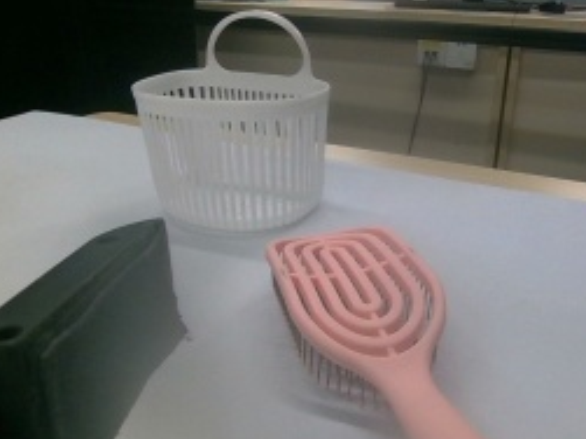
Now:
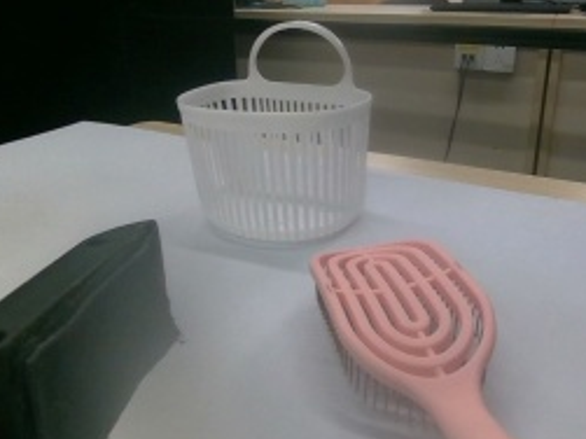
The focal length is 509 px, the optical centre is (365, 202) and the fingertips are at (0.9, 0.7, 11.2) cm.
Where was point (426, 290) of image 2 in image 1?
[379, 275]
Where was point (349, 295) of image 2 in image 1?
[303, 279]
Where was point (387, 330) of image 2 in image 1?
[340, 313]
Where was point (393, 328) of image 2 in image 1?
[346, 310]
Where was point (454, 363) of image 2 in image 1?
[405, 342]
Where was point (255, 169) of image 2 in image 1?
[214, 158]
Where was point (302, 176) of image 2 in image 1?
[260, 165]
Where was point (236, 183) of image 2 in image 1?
[194, 172]
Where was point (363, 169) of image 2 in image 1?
[321, 159]
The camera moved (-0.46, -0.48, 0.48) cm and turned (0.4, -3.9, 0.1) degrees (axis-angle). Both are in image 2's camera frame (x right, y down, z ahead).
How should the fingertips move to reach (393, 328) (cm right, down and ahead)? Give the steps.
Same point in image 1: (346, 310)
Lens distortion: small
With the camera's turn undone = (346, 310) rotated by (-0.4, 3.9, -0.1) degrees = (381, 314)
Parallax in y = 314 - 328 = -14 px
Pixels from centre = 314 - 202 = 112 px
Depth = (focal length · move down - pixels from centre · move ahead) / parallax = (509 · (-0.48) - 112 · 0.48) / (-14) = (-244.32 - 53.76) / (-14) = -298.08 / (-14) = 21.3 cm
Right of the camera = (x - centre x) · depth / focal length = (393 - 365) · 21.3 / 509 = 1.2 cm
Down from the camera = (y - centre y) · depth / focal length = (328 - 202) · 21.3 / 509 = 5.3 cm
Offset = (right, down, depth) - fingertips = (1.2, 5.3, 21.3) - (0.9, 0.7, 11.2) = (0.3, 4.6, 10.1) cm
Would closing now pinch that exact spot? no
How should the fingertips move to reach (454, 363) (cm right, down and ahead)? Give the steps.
Same point in image 1: (405, 342)
Lens distortion: small
With the camera's turn undone = (405, 342) rotated by (-0.4, 3.9, -0.1) degrees = (440, 347)
Parallax in y = 347 - 363 = -16 px
Pixels from centre = 347 - 202 = 145 px
Depth = (focal length · move down - pixels from centre · move ahead) / parallax = (509 · (-0.48) - 145 · 0.48) / (-16) = (-244.32 - 69.6) / (-16) = -313.92 / (-16) = 19.6 cm
Right of the camera = (x - centre x) · depth / focal length = (454 - 365) · 19.6 / 509 = 3.4 cm
Down from the camera = (y - centre y) · depth / focal length = (363 - 202) · 19.6 / 509 = 6.2 cm
Offset = (right, down, depth) - fingertips = (3.4, 6.2, 19.6) - (0.9, 0.7, 11.2) = (2.5, 5.5, 8.4) cm
Would closing now pinch that exact spot? no
